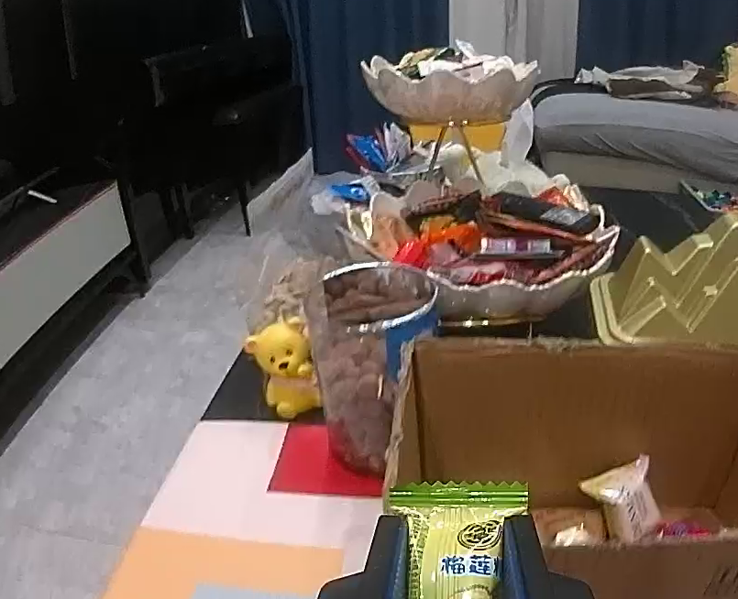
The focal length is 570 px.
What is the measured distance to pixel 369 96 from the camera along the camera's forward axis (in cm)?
253.2

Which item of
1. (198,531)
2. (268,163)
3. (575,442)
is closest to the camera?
(575,442)

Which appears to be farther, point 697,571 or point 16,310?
point 16,310

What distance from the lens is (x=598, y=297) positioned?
44.1 centimetres

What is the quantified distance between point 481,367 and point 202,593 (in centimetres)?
24.7

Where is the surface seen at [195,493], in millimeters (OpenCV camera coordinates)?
(-147, 153, 430)

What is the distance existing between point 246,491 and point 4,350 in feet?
3.405

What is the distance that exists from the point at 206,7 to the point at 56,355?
5.478ft

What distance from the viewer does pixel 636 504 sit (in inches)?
11.87

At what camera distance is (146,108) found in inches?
59.03

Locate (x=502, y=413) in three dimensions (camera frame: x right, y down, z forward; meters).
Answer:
(0.080, 0.068, 0.326)

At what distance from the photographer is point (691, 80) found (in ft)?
6.080

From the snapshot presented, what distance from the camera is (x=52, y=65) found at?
1.442 metres

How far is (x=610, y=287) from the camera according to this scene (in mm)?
437

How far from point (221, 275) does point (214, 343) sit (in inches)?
17.04

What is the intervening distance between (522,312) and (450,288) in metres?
0.071

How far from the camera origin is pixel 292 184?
604mm

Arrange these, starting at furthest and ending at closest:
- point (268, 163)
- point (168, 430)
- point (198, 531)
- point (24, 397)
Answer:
point (268, 163)
point (24, 397)
point (168, 430)
point (198, 531)

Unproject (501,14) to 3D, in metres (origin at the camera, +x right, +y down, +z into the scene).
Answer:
(0.526, -1.285, 2.227)

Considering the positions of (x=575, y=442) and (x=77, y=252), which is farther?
(x=77, y=252)

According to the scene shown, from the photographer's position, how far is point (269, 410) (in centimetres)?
51.4

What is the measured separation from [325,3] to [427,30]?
49.0cm

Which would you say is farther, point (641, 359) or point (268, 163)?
point (268, 163)
